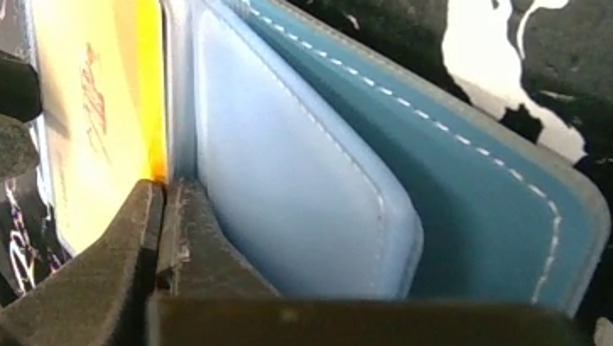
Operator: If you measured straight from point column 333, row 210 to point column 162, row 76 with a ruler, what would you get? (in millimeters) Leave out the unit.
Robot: 43
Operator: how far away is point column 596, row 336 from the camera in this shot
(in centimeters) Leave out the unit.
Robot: 9.3
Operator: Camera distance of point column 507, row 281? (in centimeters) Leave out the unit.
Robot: 9.6
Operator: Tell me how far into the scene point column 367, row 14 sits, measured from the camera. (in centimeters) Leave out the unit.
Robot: 10.3
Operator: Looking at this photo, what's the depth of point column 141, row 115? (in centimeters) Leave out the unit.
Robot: 14.1
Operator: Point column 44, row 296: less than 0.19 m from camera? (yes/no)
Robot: Yes
